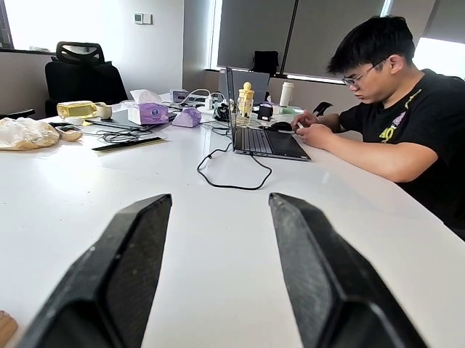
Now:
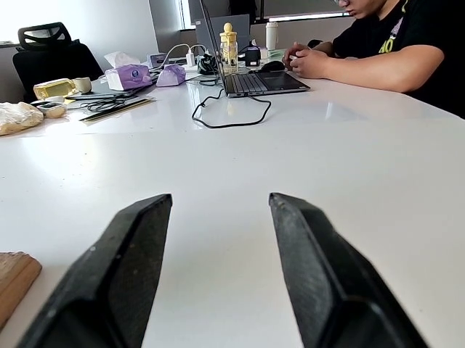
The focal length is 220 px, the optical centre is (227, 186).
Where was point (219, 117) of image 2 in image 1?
[221, 175]
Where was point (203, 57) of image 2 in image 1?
[220, 105]
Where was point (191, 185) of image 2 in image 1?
[180, 251]
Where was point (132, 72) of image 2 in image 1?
[152, 111]
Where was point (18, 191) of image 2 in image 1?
[16, 222]
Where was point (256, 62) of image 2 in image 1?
[268, 118]
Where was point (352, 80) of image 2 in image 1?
[351, 159]
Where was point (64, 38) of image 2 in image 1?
[98, 57]
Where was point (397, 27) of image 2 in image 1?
[398, 119]
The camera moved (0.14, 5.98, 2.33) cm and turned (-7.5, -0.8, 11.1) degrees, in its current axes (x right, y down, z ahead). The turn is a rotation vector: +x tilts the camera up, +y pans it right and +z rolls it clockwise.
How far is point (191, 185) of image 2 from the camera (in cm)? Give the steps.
Same point in image 1: (180, 251)
Lens distortion: small
With the camera's turn undone = (180, 251) rotated by (7.5, 0.8, -11.1) degrees = (195, 228)
Shift in y = 228 - 185 = 43 px
Pixels from centre = 228 - 186 = 42 px
Depth = (focal length * move down - pixels from centre * move ahead) / shift = (220 * 5.98 - 42 * 2.33) / 43 = (1315.6 - 97.86) / 43 = 1217.74 / 43 = 28.3 cm
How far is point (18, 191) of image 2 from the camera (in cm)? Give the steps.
Same point in image 1: (16, 222)
Lens distortion: small
With the camera's turn undone = (16, 222) rotated by (7.5, 0.8, -11.1) degrees = (34, 231)
Shift in y = 231 - 191 = 40 px
Pixels from centre = 231 - 186 = 45 px
Depth = (focal length * move down - pixels from centre * move ahead) / shift = (220 * 5.98 - 45 * 2.33) / 40 = (1315.6 - 104.85) / 40 = 1210.75 / 40 = 30.3 cm
